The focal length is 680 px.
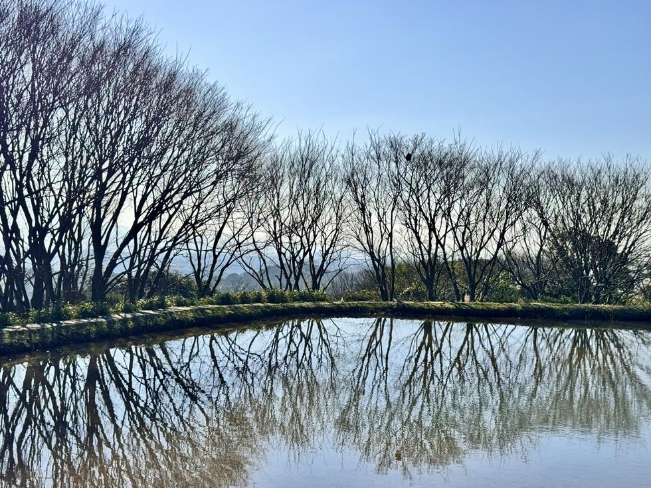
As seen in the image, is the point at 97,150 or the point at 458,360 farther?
the point at 97,150

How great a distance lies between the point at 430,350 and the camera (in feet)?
40.3

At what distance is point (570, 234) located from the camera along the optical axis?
2469 cm

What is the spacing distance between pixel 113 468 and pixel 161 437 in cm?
90

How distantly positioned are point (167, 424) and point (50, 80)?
834 cm

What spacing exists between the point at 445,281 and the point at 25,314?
17665 mm

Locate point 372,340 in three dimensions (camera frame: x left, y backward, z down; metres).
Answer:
(-0.95, -13.55, 1.94)

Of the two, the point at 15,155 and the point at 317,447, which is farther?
the point at 15,155

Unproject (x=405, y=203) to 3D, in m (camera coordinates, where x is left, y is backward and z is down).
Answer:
(-2.83, -23.97, -1.43)

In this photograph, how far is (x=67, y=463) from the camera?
5336mm

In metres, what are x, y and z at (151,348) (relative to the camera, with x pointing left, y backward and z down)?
(2.92, -11.36, 1.75)

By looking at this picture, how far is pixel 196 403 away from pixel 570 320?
483 inches

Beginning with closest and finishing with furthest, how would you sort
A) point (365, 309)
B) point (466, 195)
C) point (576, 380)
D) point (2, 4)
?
point (576, 380)
point (2, 4)
point (365, 309)
point (466, 195)

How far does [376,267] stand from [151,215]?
9.84 meters

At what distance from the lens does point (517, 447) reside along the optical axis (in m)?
6.01

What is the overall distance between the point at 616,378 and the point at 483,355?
7.97 ft

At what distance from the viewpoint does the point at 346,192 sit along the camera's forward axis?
81.6ft

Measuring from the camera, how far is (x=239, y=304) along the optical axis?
17.6m

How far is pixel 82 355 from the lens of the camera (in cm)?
1021

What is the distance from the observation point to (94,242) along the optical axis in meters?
16.3

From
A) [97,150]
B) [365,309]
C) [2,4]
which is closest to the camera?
[2,4]

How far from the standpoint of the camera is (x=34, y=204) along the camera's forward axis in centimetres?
1387

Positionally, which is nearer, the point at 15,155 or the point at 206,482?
the point at 206,482
